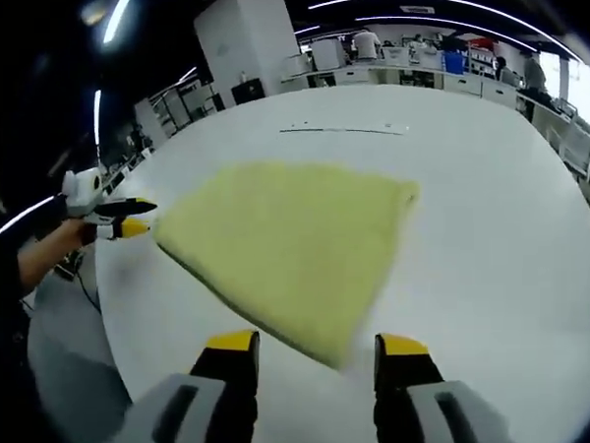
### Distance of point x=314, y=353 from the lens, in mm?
124

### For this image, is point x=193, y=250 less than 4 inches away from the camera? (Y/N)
N

